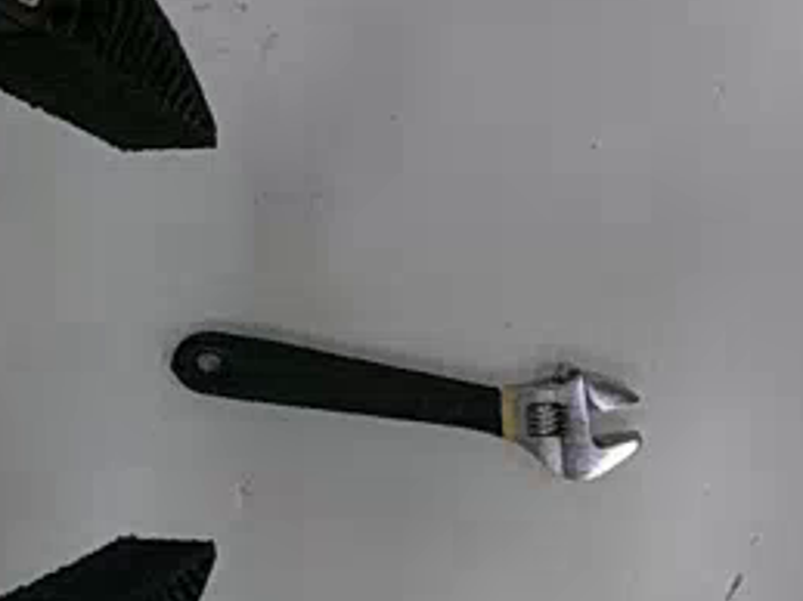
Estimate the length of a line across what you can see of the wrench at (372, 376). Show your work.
True size ≈ 18.7 cm
Opposite edges: (197, 335), (640, 440)
Apparent size = √((640 − 197)² + (440 − 335)²) = 455 px
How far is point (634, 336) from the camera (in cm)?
28.9
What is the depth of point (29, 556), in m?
0.27
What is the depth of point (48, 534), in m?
0.27
